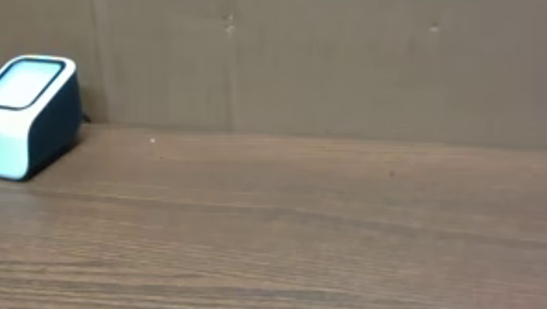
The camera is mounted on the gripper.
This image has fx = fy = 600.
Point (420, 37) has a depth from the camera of 58.9 cm.
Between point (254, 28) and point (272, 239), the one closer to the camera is point (272, 239).
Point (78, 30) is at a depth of 64.2 cm.
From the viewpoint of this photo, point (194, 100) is 65.1 cm away.
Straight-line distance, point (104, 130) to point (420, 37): 34.3 cm.
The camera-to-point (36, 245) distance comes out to 44.9 cm.
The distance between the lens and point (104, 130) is 66.2 cm.
